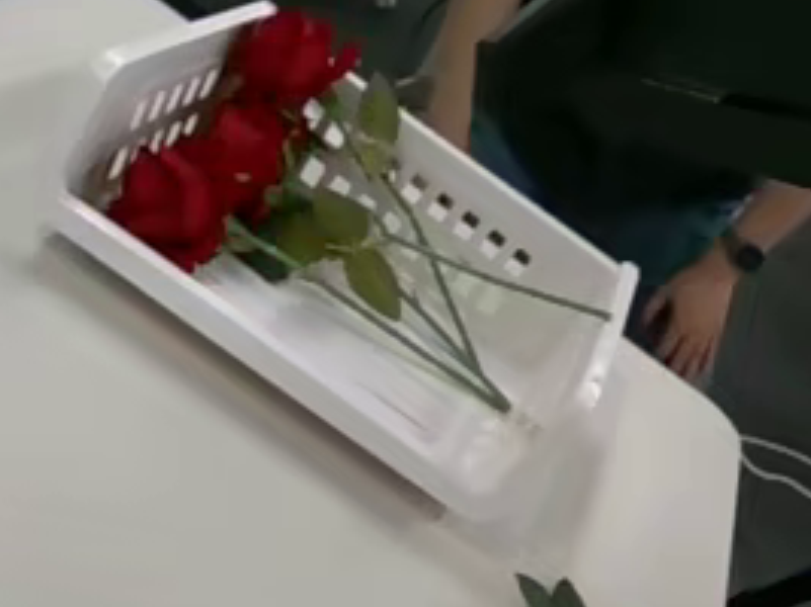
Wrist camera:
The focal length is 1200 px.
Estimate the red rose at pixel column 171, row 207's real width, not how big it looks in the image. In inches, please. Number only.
2.8
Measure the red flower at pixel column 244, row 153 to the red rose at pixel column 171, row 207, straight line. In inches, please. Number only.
2.7
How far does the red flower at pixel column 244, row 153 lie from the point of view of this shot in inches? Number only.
31.2
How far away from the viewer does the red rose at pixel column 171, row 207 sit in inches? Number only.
29.5
